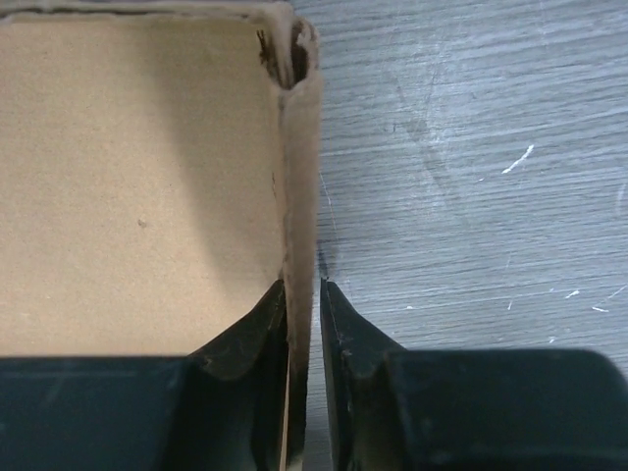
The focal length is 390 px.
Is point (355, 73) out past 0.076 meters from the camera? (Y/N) Y.
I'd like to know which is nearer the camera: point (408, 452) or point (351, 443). Point (408, 452).
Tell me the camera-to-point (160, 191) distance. 0.131 meters.
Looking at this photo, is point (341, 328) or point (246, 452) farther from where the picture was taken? Point (341, 328).
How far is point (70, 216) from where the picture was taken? 0.135 meters.
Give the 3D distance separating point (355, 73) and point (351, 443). 0.096 meters.
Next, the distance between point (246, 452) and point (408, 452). 0.042 meters.
